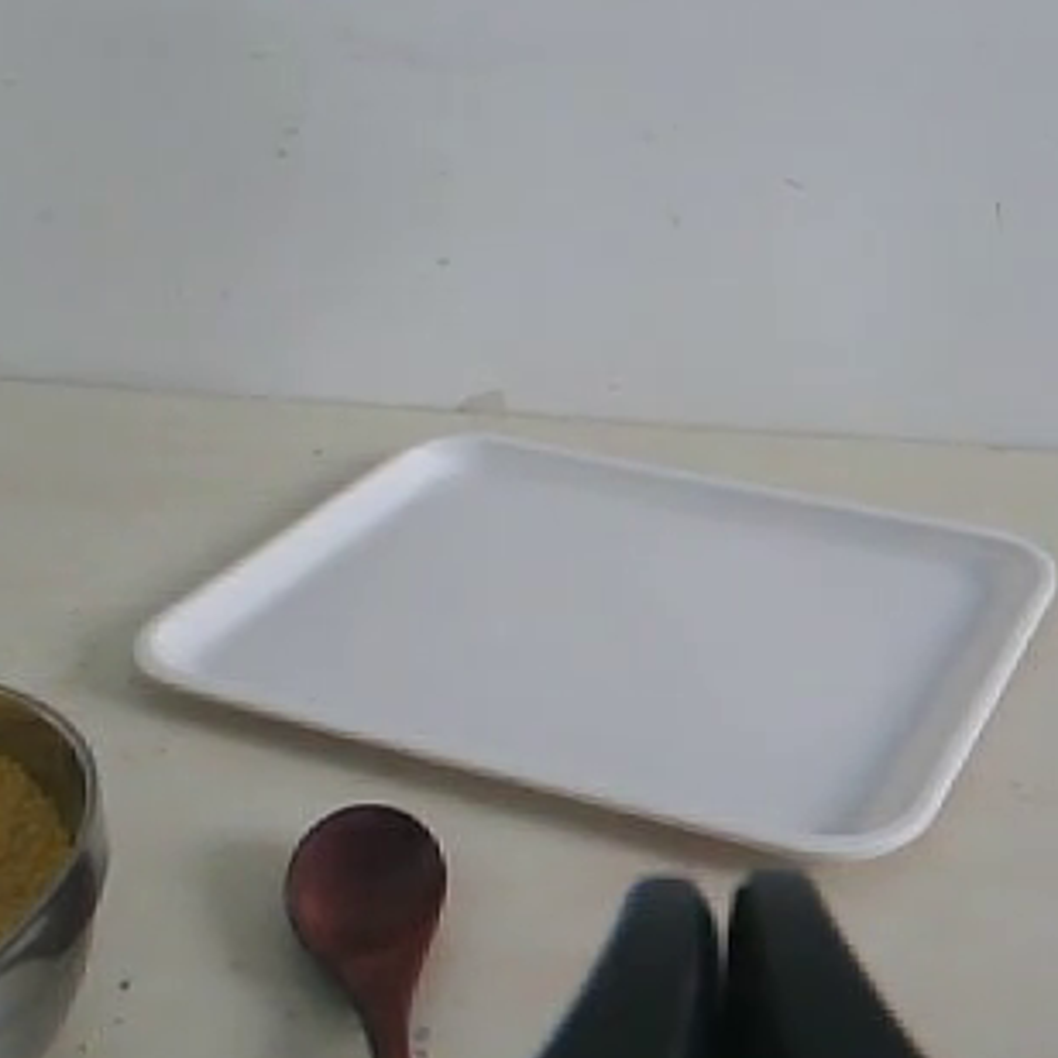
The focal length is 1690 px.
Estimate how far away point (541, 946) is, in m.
0.420
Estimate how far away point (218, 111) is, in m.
0.670
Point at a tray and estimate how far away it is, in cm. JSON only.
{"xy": [743, 664], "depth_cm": 53.4}
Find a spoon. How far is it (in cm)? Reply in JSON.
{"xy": [369, 874], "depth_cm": 43.0}
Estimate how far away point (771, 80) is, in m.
0.625
